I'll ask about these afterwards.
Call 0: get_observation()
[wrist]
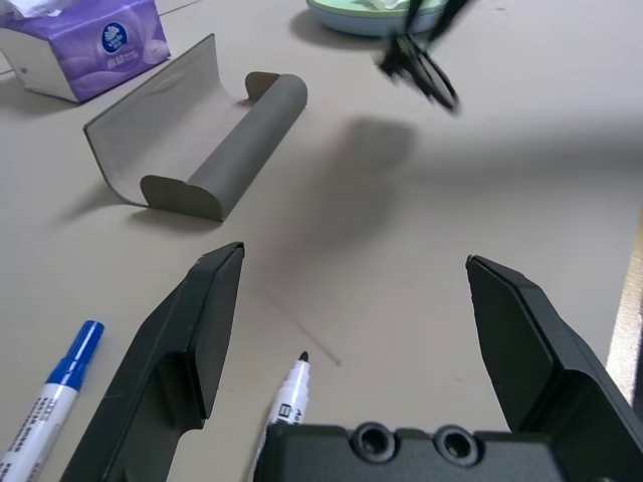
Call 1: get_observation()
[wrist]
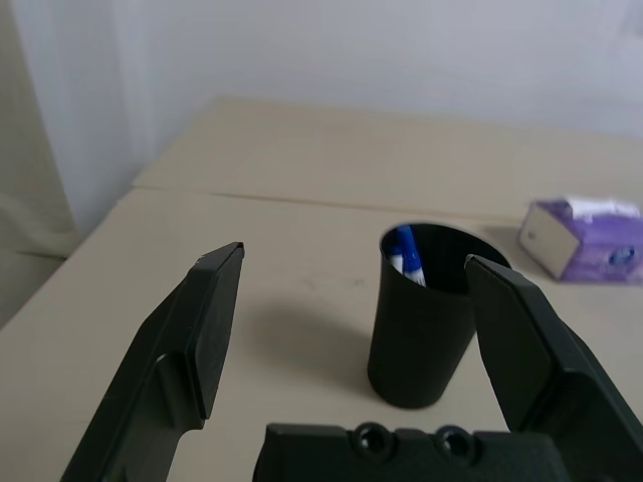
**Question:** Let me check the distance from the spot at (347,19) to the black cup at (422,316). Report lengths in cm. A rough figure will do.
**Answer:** 96 centimeters

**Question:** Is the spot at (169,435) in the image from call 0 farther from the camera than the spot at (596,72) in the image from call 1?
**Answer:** No

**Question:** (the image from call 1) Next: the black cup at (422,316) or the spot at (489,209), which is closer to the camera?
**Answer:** The black cup at (422,316)

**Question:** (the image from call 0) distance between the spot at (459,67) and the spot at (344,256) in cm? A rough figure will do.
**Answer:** 27 centimeters

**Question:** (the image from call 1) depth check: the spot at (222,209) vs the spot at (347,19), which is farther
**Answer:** The spot at (347,19)

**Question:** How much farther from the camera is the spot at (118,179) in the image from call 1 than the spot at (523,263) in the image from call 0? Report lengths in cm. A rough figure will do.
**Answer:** 93 centimeters

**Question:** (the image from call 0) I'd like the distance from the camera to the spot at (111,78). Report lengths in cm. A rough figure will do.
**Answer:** 39 centimeters

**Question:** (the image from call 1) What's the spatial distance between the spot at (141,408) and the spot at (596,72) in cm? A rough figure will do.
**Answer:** 139 centimeters

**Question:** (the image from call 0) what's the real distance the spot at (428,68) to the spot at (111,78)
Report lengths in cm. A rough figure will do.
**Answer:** 31 centimeters

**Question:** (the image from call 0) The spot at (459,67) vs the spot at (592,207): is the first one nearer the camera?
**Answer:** No

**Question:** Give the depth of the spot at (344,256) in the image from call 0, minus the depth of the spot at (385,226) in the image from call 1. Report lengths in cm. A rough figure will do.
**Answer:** -30 centimeters

